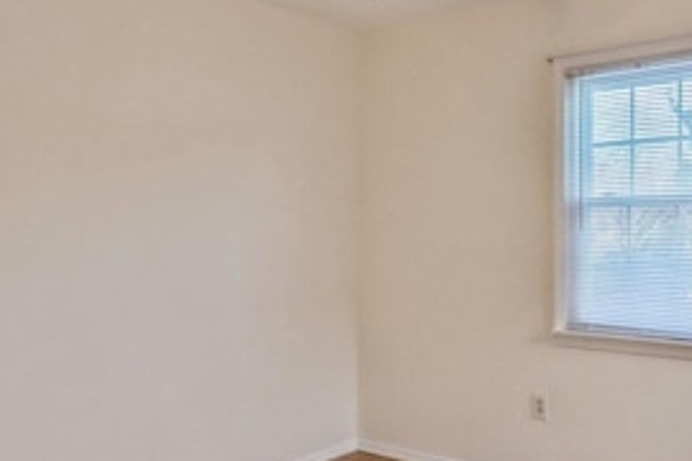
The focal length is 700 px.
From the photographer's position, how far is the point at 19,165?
300 centimetres

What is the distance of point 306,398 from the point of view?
157 inches

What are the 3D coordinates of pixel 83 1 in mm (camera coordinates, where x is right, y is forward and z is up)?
(-1033, 3167, 950)

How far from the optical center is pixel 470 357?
3.67m

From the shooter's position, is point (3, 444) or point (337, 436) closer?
point (3, 444)

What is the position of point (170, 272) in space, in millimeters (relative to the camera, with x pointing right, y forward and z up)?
(-751, 3442, -188)

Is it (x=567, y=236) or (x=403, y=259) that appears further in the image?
(x=403, y=259)

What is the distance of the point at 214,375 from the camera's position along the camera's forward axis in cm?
359

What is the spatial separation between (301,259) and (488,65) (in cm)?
146

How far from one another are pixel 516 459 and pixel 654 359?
3.07ft

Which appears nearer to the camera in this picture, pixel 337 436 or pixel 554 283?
pixel 554 283

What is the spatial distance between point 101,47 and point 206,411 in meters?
1.70

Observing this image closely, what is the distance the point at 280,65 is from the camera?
384 centimetres

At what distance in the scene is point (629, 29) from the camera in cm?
299

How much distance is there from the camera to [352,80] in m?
4.19

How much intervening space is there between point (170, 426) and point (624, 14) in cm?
280

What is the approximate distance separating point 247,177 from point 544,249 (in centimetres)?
154

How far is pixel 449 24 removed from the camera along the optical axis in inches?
147

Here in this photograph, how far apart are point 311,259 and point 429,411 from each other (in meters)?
1.06

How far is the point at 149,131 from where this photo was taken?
3.36 metres

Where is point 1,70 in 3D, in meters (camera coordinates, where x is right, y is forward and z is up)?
(-1.24, 2.95, 0.61)
